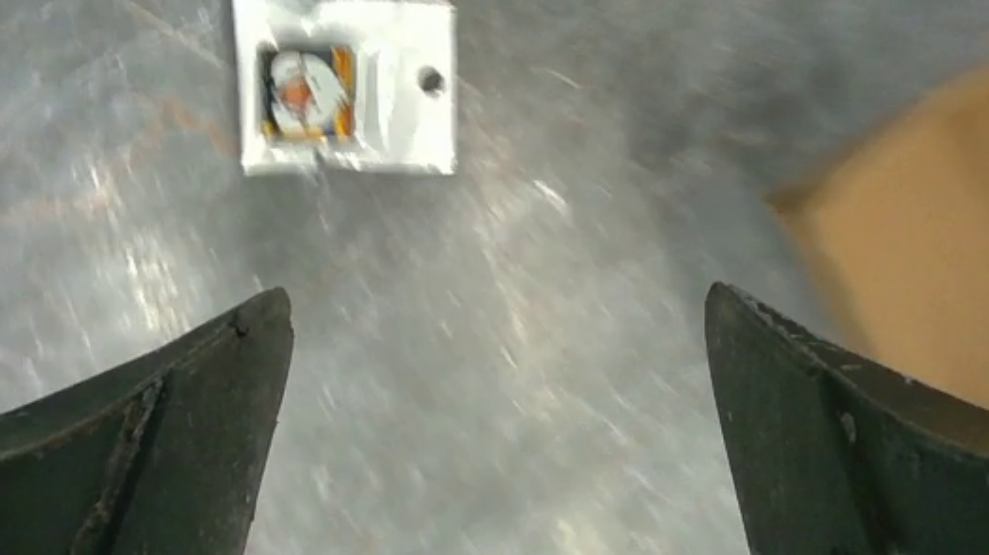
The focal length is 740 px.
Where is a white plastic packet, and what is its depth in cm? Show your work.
Location: (347, 74)
Edges: (240, 82), (454, 82)
Span in pixels = 454 - 240 = 214 px
Real span ~ 6.4 cm
Distance from the camera = focal length * real span / span in pixels = 740 * 6.4 / 214 = 22.1 cm
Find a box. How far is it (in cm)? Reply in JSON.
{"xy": [944, 237], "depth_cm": 23.0}
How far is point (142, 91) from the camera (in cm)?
21.1
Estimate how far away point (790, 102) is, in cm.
27.3
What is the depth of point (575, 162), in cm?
25.3
